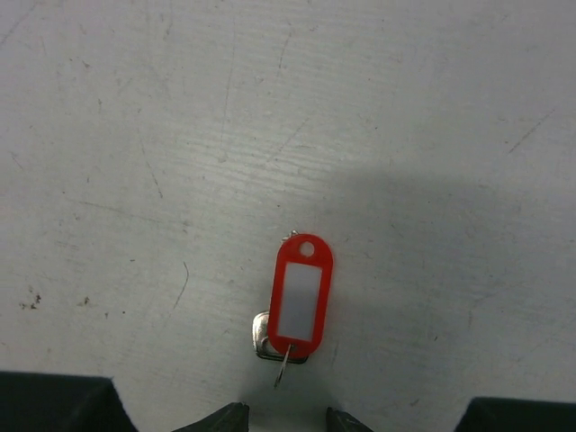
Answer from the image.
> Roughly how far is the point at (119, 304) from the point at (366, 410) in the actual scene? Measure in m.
0.089 meters
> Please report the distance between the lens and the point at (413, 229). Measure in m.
0.111 meters
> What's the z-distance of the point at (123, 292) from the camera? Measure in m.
0.118 meters
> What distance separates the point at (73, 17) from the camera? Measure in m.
0.117 meters
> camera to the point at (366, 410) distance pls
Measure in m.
0.114 meters
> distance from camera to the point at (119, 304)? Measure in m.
0.118 meters
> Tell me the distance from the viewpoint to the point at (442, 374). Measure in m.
0.111 meters
